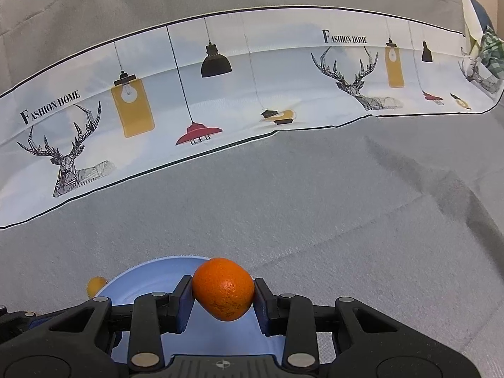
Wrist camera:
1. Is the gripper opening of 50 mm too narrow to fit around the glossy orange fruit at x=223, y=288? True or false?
False.
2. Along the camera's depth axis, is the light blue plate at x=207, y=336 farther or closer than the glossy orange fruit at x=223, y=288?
Farther.
